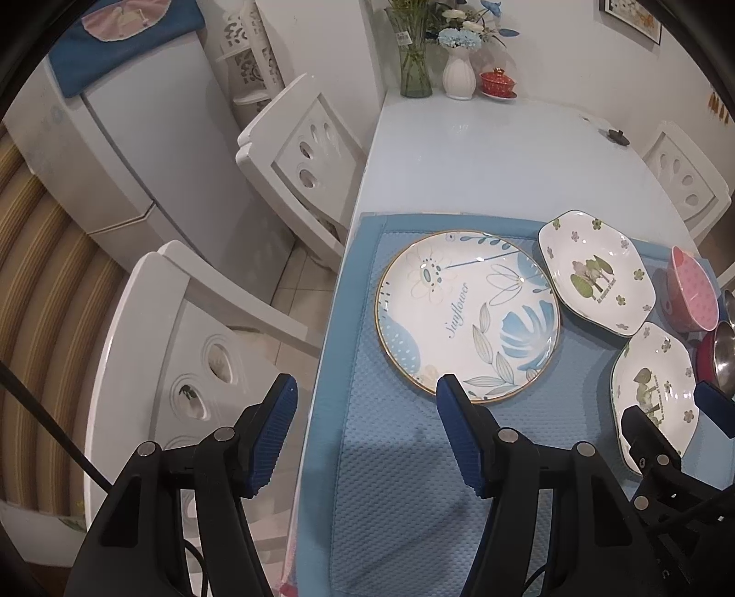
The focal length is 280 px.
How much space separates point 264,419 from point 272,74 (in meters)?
0.776

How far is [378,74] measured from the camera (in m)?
0.557

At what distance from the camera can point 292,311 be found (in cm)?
120.8

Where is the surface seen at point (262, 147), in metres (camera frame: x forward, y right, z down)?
(0.320, -0.137, -0.214)

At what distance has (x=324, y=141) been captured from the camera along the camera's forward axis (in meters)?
0.488

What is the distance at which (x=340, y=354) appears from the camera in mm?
292

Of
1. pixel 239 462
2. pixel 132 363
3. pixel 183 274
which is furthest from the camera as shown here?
pixel 183 274

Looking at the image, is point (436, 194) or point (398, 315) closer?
point (398, 315)

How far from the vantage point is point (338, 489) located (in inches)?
8.89

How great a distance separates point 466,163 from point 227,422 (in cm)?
53.3

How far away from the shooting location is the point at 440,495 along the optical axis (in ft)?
0.687

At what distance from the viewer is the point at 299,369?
1.071m

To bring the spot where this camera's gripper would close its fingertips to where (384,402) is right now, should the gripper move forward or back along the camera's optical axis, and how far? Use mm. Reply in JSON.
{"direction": "forward", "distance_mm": 133}

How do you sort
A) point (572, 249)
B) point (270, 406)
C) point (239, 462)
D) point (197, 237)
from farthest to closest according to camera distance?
point (197, 237) > point (572, 249) > point (270, 406) > point (239, 462)

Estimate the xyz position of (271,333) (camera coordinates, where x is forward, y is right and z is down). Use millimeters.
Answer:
(375, -128, 37)

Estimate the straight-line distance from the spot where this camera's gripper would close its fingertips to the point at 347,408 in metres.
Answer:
0.149

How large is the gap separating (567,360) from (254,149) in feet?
1.483

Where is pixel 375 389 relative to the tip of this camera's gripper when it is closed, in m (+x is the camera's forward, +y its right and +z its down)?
(0.140, 0.011, 0.047)

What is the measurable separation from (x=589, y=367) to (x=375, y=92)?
0.711m

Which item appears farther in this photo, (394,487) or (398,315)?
(398,315)

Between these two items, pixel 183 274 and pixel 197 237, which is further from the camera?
pixel 197 237

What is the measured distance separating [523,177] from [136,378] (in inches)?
23.44

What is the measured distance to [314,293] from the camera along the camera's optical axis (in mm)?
1232

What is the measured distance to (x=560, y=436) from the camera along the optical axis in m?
0.212

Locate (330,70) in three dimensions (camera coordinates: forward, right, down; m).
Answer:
(0.505, -0.082, -0.575)

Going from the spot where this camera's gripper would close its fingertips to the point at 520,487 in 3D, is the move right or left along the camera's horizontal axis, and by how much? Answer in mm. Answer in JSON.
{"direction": "right", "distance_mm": 38}

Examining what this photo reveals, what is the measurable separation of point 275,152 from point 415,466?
1.396 feet
